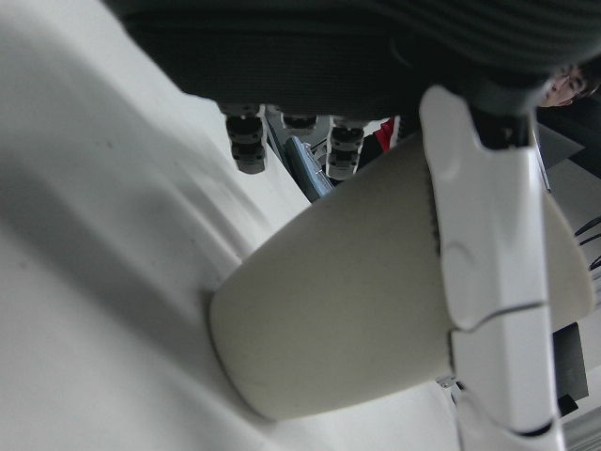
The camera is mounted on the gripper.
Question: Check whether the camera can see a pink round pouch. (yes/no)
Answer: No.

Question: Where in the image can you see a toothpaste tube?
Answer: The camera can't see the toothpaste tube from here.

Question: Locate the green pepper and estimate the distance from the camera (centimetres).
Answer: I can't see the green pepper here.

